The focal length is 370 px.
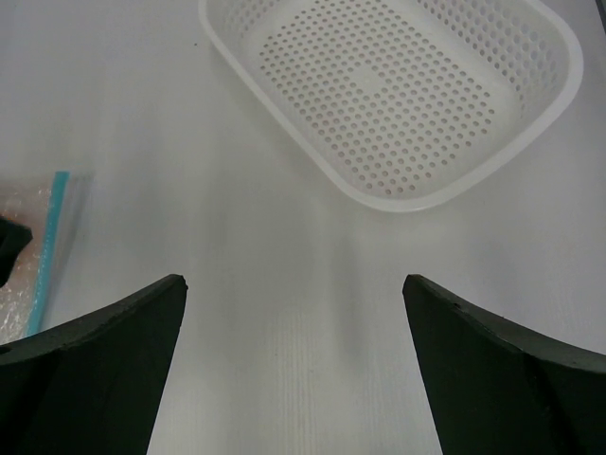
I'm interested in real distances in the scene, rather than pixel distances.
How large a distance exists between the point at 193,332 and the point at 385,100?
0.326 m

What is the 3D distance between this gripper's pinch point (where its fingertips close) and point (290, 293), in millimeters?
236

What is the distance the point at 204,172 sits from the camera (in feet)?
1.421

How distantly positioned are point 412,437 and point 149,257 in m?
0.326

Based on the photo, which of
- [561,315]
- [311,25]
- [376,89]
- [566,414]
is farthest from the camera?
[311,25]

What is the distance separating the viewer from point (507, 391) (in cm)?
7.7

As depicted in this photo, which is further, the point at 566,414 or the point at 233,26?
the point at 233,26

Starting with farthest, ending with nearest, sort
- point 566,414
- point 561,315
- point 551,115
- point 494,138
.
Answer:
1. point 494,138
2. point 561,315
3. point 551,115
4. point 566,414

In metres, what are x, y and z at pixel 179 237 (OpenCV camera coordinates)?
(-0.139, 0.008, 0.418)

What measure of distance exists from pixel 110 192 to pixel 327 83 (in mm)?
292

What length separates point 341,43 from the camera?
43.9 centimetres

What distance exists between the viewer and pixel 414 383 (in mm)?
339

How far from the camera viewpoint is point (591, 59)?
0.385 m

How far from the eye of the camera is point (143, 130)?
46.3 centimetres

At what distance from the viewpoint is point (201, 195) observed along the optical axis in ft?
1.398

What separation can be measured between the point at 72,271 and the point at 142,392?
39.4cm

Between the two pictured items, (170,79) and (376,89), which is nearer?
(376,89)

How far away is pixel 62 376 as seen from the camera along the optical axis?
0.236 feet

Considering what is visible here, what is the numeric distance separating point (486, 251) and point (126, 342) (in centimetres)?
34.1

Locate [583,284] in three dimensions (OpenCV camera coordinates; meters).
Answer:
(0.256, 0.049, 0.334)

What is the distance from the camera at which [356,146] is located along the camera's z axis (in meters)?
0.402

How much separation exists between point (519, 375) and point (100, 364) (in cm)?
9.1

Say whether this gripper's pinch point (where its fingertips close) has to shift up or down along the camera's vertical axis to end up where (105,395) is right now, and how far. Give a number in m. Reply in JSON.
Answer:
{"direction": "down", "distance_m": 0.019}

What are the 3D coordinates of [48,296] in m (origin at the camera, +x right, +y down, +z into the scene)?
(-0.299, 0.077, 0.431)

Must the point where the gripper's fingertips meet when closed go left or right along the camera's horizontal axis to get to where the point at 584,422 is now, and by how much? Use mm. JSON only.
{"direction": "right", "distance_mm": 48}

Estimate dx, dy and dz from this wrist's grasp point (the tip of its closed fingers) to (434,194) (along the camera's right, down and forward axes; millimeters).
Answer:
(107, -48, 144)
